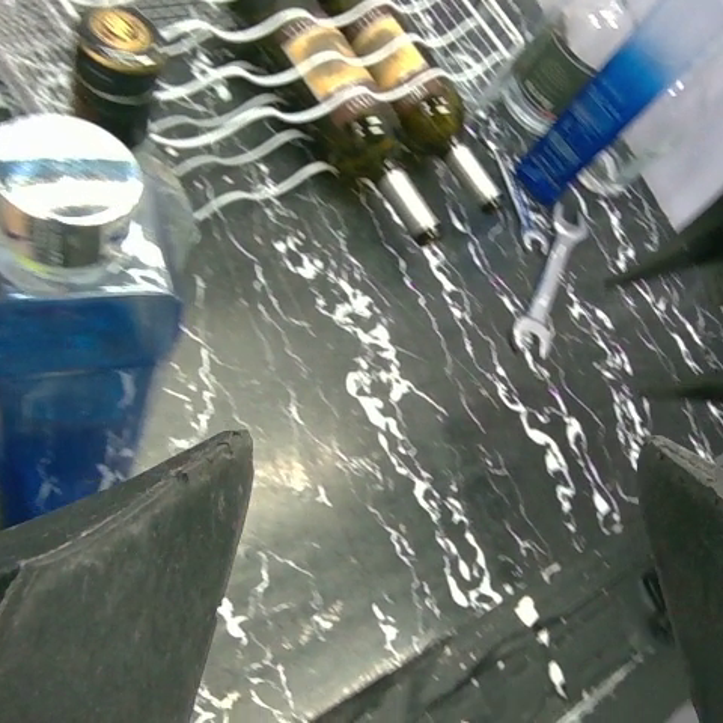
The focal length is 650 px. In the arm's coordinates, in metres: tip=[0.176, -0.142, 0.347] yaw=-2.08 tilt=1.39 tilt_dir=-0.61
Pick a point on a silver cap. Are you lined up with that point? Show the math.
Silver cap: at (62, 169)
Where the gripper would land if lowered vertically: (186, 614)
Gap right in the image: about -0.094 m
Gap up in the image: about 0.070 m
Image right, in the arm's axes = (cos(yaw), sin(yaw)) = (cos(-2.08), sin(-2.08)) = (-0.487, -0.873)
Image up, in the arm's axes = (-sin(yaw), cos(yaw)) = (0.873, -0.487)
Move = gap right * image right + gap up * image up = -0.094 * (-0.487, -0.873) + 0.070 * (0.873, -0.487) = (0.107, 0.048) m
Target = tip + move = (0.176, -0.142) + (0.107, 0.048) = (0.283, -0.094) m
Distance to move = sqrt(0.107^2 + 0.048^2) = 0.117 m
Lined up (within 0.02 m)? 0.117 >= 0.02, so no
